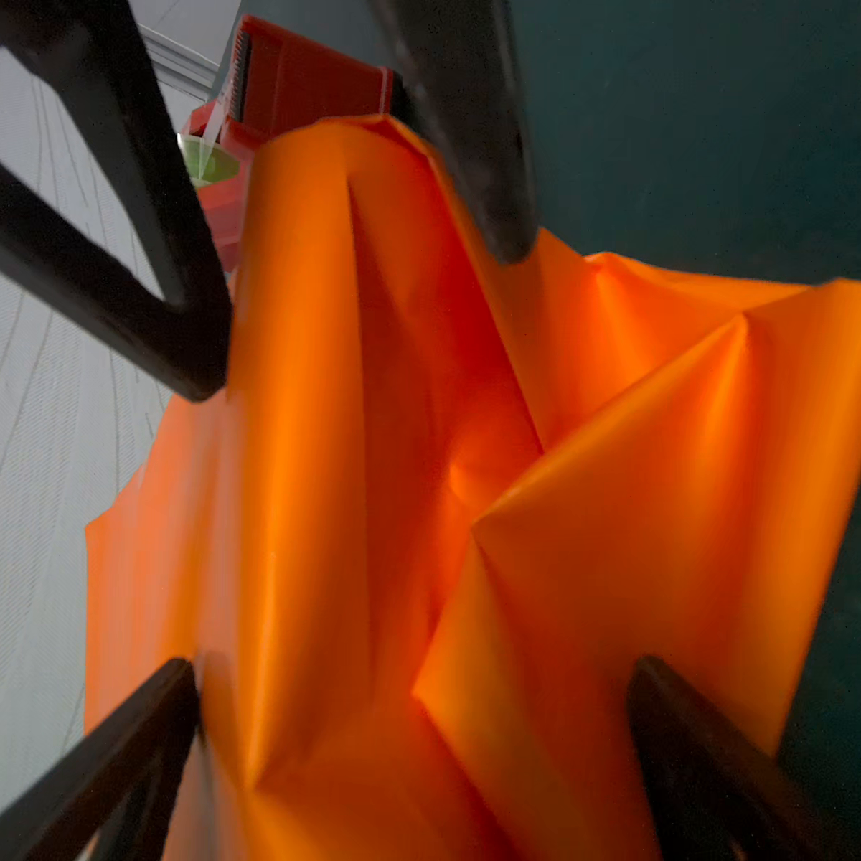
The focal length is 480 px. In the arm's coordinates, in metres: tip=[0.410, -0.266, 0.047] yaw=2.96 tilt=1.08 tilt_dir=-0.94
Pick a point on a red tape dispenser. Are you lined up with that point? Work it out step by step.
Red tape dispenser: pixel (306, 82)
Where the gripper would land if it went straight down: (415, 691)
Offset right in the picture ≈ -0.062 m
Offset up in the picture ≈ 0.179 m
Picture right, in the arm's axes = (cos(yaw), sin(yaw)) = (cos(2.96), sin(2.96)) = (-0.984, 0.181)
Picture up, in the arm's axes = (-sin(yaw), cos(yaw)) = (-0.181, -0.984)
Move = offset right × picture right + offset up × picture up = -0.062 × (-0.984, 0.181) + 0.179 × (-0.181, -0.984) = (0.029, -0.187) m
Goal = tip + move = (0.410, -0.266) + (0.029, -0.187) = (0.439, -0.453) m
Length of the move = √(0.029² + (-0.187)²) = 0.189 m
Lined up (within 0.02 m)? 0.189 ≥ 0.02, so no
